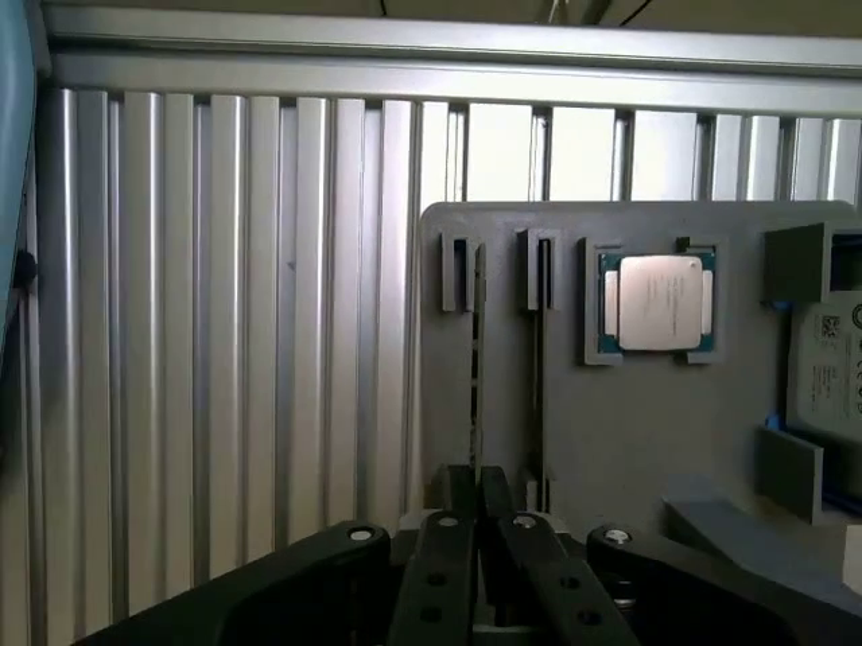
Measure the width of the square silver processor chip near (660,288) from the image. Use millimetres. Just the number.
38
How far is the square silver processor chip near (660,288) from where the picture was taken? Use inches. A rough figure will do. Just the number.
9
